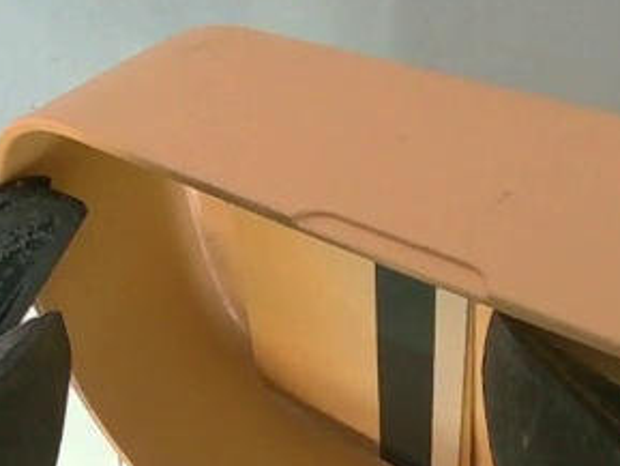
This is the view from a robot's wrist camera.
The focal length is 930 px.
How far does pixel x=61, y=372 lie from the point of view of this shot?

Pixel x=61, y=372 sits about 0.143 metres away.

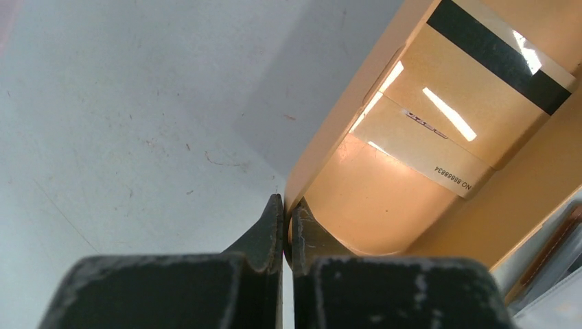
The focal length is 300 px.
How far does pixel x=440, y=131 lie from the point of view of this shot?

Pixel x=440, y=131 sits about 0.148 metres away.

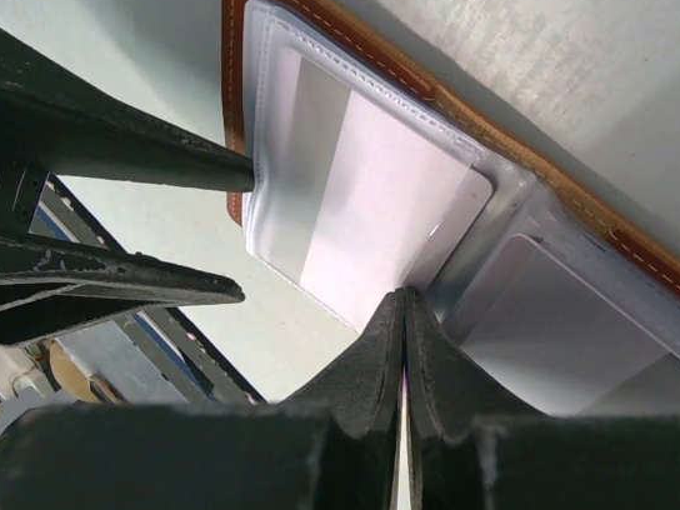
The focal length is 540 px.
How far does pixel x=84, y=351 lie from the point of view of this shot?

Pixel x=84, y=351 sits about 0.668 metres away.

